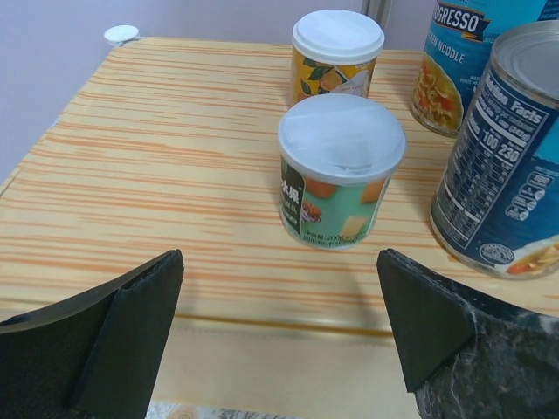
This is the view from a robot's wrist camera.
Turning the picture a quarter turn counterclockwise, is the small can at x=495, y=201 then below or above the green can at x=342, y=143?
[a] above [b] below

[a]

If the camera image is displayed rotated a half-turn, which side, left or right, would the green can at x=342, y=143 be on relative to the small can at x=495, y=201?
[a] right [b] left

[a]

